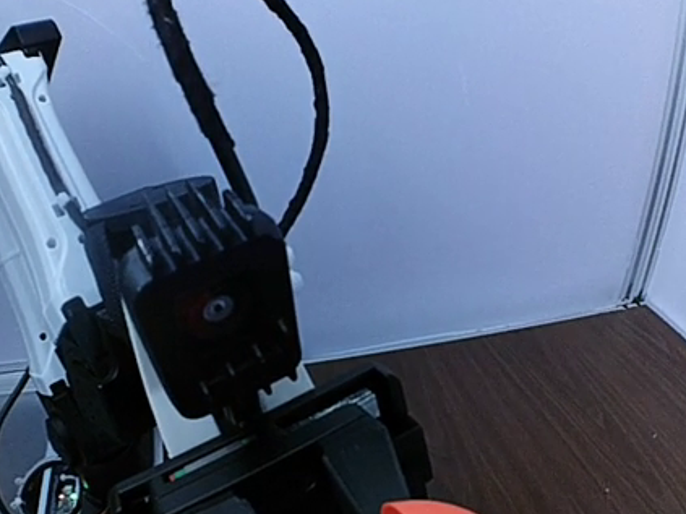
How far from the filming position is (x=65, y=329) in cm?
25.8

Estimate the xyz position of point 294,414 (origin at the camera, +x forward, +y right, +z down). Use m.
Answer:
(0.165, -0.015, 0.048)

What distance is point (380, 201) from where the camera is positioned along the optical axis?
64.0 cm

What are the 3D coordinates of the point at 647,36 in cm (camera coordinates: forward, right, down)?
(62.7, 40.9, -30.5)

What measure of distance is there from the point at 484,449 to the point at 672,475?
209mm

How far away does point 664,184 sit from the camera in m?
0.729

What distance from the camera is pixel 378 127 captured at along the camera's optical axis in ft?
1.963

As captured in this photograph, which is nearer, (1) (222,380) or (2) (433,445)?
(1) (222,380)

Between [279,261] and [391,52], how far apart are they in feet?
1.648

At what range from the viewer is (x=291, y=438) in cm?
15.1

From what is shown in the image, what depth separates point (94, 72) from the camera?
48.8 cm

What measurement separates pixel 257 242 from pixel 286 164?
19.28 inches

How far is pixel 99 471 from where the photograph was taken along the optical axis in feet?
1.332

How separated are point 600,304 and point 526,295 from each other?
0.526ft

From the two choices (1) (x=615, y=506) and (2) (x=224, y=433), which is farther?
(1) (x=615, y=506)

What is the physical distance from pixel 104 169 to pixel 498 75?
1.479 feet

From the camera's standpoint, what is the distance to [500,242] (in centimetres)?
71.2

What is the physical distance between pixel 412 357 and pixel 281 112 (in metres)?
0.324

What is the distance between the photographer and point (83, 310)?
0.257 metres

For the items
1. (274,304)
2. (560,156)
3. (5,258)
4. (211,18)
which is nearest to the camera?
(274,304)

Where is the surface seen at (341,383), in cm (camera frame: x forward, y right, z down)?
(17.3, -0.1, 4.0)

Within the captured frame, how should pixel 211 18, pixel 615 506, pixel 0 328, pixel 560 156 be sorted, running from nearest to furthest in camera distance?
pixel 615 506, pixel 211 18, pixel 0 328, pixel 560 156

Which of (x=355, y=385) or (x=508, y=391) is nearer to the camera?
(x=355, y=385)
